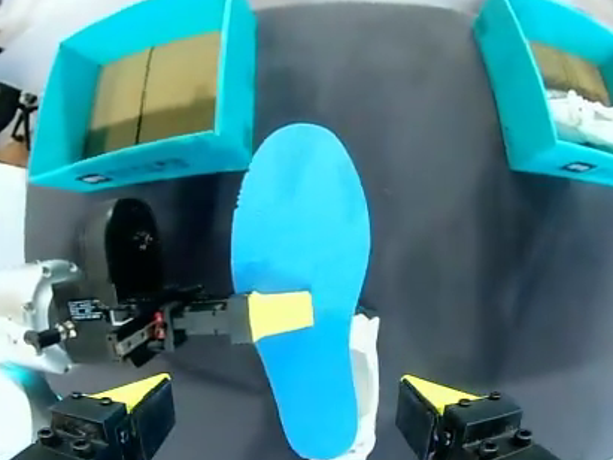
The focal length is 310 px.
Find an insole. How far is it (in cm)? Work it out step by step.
Pixel: (302, 230)
Endpoints: (237, 291), (360, 291)
Apparent size = 360 − 237 = 123 px
Actual size ≈ 7.7 cm
Distance = focal length × actual size ÷ apparent size = 310 × 7.7 ÷ 123 = 19.4 cm
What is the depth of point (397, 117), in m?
0.418
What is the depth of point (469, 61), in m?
0.387
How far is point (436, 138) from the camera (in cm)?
40.9
